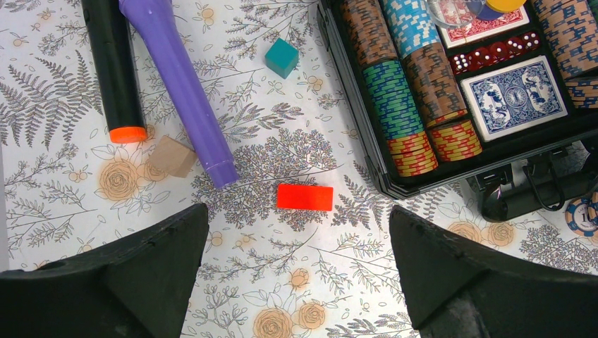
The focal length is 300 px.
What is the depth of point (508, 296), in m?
0.062
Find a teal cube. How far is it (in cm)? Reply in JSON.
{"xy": [283, 54], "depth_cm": 30.1}
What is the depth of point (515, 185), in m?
0.306
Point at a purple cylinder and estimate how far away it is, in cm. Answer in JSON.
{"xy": [148, 13], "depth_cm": 28.5}
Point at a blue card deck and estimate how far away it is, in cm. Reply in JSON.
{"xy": [511, 94], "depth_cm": 29.9}
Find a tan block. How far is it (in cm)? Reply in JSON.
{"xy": [173, 158], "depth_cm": 28.6}
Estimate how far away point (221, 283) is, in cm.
30.7
